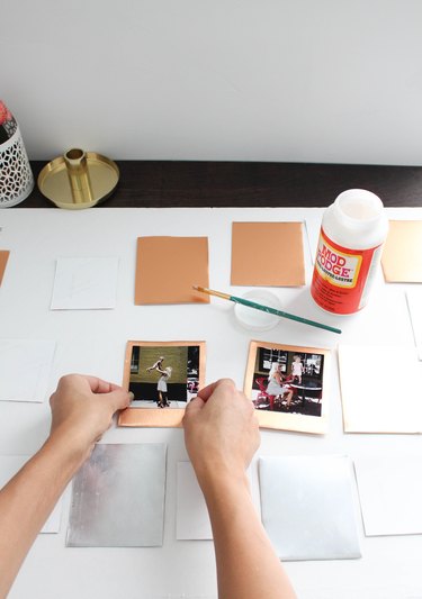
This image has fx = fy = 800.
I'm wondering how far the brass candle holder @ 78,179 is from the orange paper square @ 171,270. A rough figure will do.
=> ~0.20 m
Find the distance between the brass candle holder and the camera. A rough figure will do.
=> ~1.11 m
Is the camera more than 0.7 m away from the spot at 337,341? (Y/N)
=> Y
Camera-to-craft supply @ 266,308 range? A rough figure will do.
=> ~0.99 m
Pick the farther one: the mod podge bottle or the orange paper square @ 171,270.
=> the orange paper square
